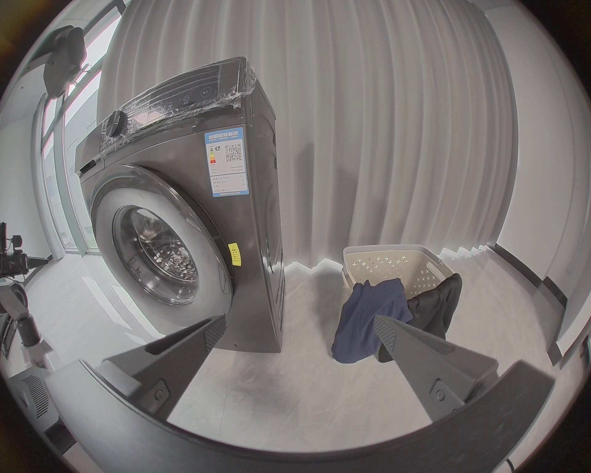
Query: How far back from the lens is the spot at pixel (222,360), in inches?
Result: 19.5 in.
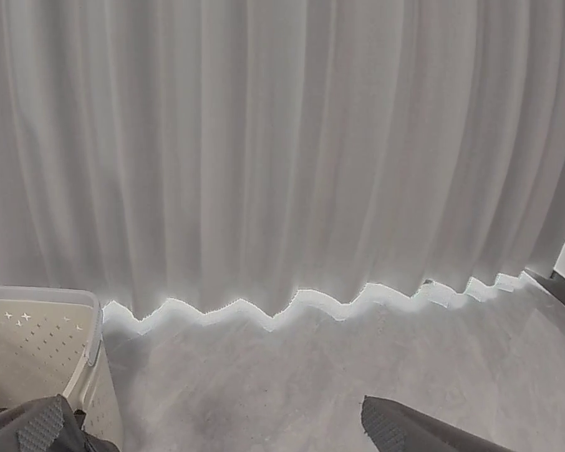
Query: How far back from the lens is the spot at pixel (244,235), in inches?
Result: 33.5 in.
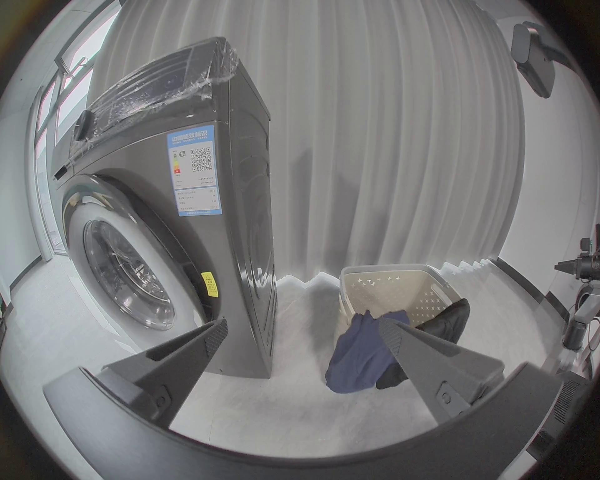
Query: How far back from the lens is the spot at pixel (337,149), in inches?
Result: 27.4 in.
